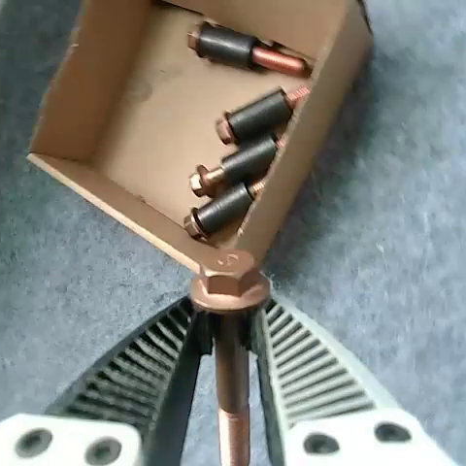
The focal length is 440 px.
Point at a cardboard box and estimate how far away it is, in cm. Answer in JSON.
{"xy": [133, 104], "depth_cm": 29.8}
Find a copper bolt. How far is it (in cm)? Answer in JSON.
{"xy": [230, 286], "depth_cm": 11.3}
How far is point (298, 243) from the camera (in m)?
0.251
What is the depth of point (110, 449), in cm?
7.3
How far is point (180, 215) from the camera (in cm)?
28.0
